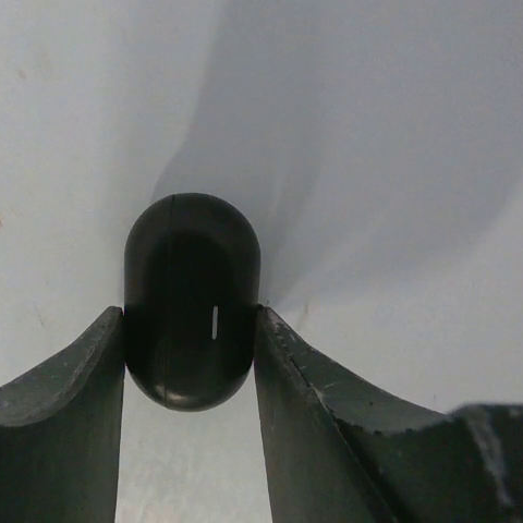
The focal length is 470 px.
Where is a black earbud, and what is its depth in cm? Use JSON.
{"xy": [191, 245], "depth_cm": 12.3}
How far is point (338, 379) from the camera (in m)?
0.088
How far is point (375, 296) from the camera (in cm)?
15.0
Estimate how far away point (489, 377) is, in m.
0.154
